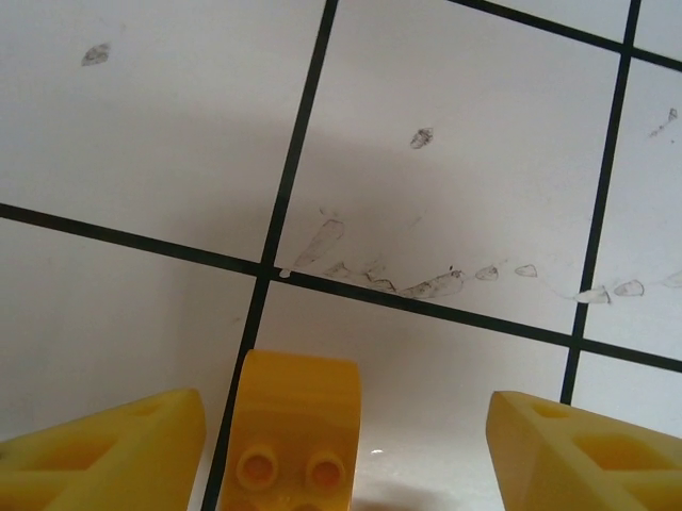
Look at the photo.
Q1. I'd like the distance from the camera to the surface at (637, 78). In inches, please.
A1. 5.5 inches

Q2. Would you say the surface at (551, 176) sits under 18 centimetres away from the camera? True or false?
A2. true

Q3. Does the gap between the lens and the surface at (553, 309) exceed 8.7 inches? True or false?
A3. false

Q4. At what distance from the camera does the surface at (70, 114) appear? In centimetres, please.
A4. 11.9 centimetres

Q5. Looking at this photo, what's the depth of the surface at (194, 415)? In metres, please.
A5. 0.090 metres

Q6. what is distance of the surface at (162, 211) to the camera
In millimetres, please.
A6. 121 millimetres

